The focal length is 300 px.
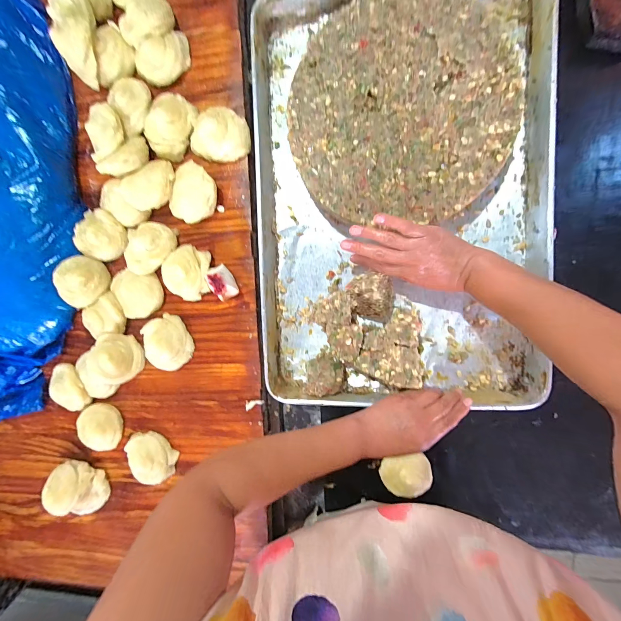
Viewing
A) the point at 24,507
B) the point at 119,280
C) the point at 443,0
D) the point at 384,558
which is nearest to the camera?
the point at 384,558

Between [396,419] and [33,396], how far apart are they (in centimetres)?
61.7

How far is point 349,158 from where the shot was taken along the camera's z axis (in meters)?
0.412

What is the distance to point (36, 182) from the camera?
45.9cm

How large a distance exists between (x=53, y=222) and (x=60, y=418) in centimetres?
34.5

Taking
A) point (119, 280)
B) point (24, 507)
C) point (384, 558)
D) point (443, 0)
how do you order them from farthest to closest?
point (24, 507) > point (119, 280) > point (443, 0) > point (384, 558)

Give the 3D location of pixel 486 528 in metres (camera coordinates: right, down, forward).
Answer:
(0.154, 0.192, 0.262)

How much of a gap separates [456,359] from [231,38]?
58.9 centimetres

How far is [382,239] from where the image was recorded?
0.387 meters

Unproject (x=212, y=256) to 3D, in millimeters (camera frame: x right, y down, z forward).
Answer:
(-157, -87, 479)

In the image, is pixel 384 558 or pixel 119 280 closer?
pixel 384 558

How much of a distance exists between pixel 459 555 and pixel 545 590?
6.6 centimetres

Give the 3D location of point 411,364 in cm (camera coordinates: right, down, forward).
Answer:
(14.1, 7.5, 41.7)

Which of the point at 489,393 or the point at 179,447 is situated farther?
the point at 179,447

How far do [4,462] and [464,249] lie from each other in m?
0.878

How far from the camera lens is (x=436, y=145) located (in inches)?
15.69

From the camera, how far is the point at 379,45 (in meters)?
0.396

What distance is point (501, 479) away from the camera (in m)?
0.488

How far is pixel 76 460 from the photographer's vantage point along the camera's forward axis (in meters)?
0.533

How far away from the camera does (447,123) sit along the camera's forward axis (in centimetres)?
39.6

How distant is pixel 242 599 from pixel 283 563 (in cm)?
4.6

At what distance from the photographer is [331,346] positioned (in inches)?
17.01

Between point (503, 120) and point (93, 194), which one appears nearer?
point (503, 120)
